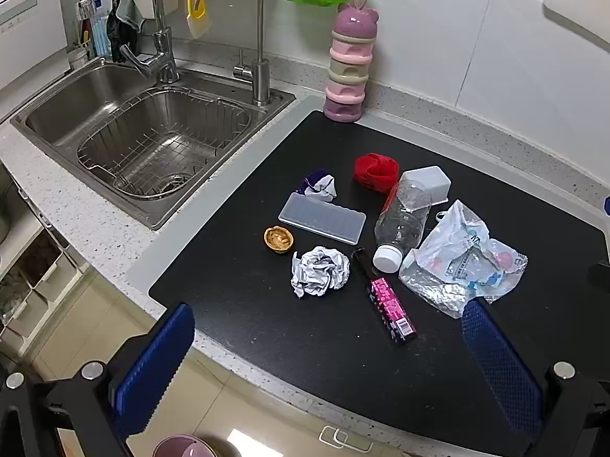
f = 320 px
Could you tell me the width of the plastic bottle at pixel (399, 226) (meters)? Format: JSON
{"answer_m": 0.060}

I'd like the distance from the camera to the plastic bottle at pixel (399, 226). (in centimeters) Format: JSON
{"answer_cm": 38.2}

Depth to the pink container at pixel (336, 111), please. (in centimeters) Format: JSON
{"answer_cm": 57.9}

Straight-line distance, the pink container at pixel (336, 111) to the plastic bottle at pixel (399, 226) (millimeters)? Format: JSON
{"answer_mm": 293}

